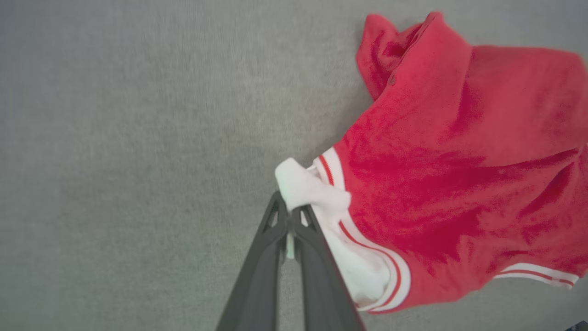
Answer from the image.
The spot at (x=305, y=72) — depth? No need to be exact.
Its depth is about 19 cm.
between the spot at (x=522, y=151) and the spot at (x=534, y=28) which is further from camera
I think the spot at (x=534, y=28).
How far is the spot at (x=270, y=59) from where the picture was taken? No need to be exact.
Around 19 cm.
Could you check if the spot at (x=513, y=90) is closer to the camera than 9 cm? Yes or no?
No
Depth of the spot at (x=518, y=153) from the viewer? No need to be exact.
16 cm, roughly.
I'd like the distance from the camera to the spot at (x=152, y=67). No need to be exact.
Roughly 17 cm.
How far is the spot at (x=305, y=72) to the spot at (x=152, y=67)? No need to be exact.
It's about 12 cm.
